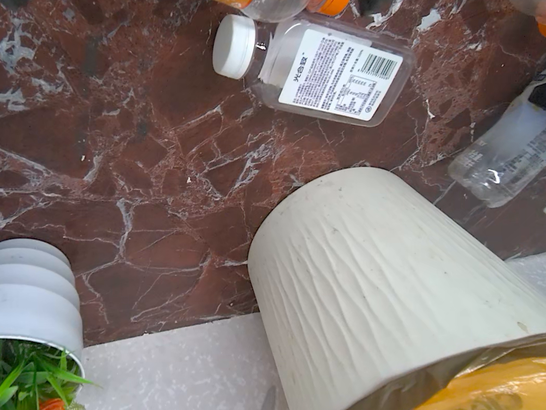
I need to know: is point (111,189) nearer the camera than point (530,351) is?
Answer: no
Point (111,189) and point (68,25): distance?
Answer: 140 millimetres
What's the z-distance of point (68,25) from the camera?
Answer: 222 millimetres
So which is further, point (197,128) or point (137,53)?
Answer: point (197,128)
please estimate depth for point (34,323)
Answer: 237 millimetres
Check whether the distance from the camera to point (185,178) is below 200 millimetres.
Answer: no
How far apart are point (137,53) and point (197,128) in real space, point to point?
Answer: 81 millimetres
